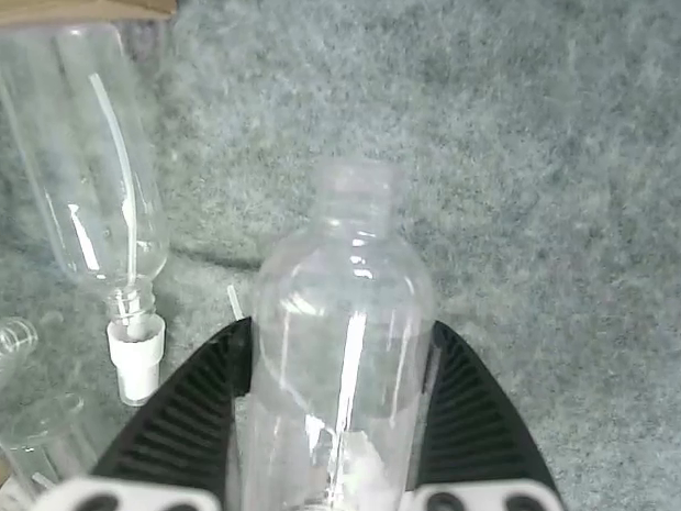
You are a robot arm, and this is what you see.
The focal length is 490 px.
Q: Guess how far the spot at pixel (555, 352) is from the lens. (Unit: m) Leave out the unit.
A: 0.228
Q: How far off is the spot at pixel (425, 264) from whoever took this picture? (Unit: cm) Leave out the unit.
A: 21.7
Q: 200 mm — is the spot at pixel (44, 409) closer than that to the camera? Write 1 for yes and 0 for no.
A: 0
